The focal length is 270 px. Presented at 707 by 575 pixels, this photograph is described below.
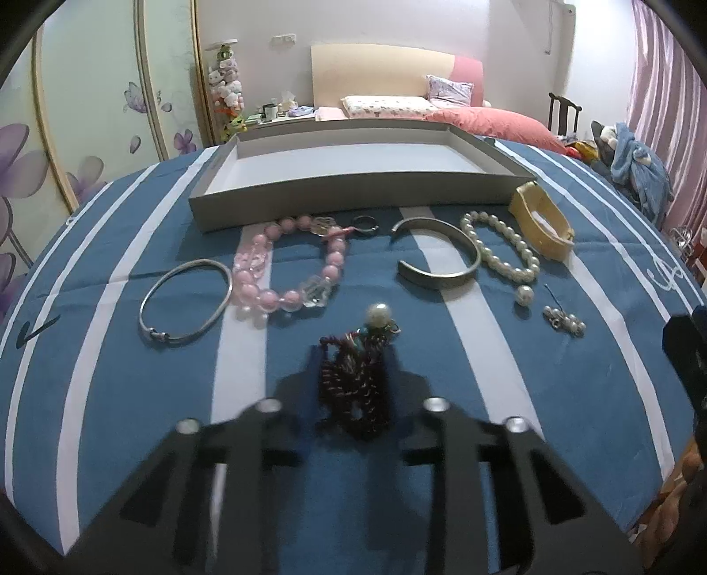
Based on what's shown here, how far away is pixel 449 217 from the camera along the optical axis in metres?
0.215

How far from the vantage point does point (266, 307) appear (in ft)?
0.484

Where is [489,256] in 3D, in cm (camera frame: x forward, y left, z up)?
(17.4, -9.6, 2.3)

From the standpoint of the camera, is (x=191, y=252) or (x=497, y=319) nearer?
(x=497, y=319)

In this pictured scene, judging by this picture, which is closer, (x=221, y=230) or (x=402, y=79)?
(x=221, y=230)

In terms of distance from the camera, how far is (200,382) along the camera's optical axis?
11.8 centimetres

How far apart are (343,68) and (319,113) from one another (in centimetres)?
45.9

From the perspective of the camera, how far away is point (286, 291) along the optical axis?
0.523ft

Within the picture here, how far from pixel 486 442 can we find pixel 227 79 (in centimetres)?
222.0

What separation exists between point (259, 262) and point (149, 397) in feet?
0.370

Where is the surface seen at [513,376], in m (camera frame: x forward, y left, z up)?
(0.120, -0.084, -0.046)

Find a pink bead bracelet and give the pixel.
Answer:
[287,265]

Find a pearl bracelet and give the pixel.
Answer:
[499,247]

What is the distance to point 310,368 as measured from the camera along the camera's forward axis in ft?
0.331

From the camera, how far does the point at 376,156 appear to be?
0.306 meters

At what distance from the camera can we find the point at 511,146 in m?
0.416

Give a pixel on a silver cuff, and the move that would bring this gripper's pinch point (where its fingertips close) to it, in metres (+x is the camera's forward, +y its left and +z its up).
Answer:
(442,261), offset (0.047, -0.061, 0.053)

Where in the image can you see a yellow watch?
(541, 220)

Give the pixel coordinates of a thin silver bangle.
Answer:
[185,301]

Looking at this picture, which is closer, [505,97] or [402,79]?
[402,79]

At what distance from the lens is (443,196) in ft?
0.718

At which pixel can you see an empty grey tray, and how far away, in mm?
(309, 194), 197 mm

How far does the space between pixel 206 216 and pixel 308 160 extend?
6.25 inches
